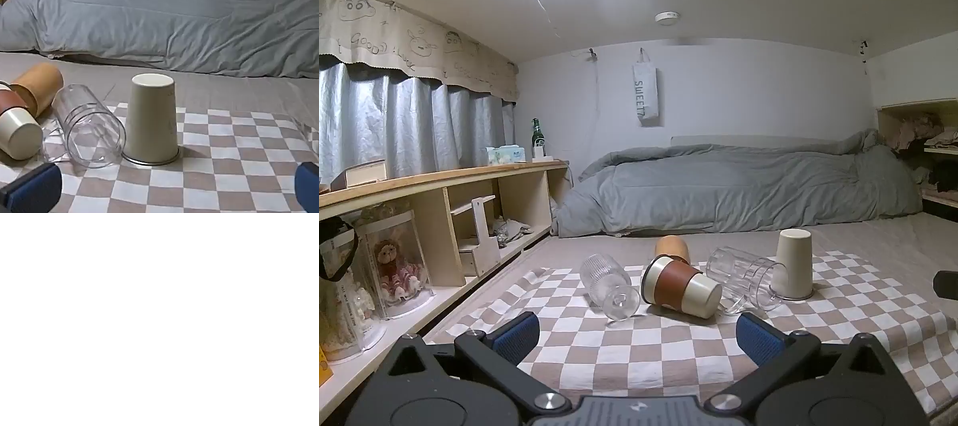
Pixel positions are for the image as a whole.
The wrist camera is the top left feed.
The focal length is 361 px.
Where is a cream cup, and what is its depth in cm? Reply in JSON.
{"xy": [152, 120], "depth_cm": 45.1}
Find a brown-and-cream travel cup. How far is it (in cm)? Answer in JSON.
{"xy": [4, 122], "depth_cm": 41.1}
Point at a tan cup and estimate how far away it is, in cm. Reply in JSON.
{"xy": [38, 86], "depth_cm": 53.7}
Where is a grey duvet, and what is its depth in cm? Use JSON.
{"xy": [222, 25], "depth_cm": 123.6}
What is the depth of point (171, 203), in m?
0.38
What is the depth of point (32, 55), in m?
1.17
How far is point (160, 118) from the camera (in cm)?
45.4
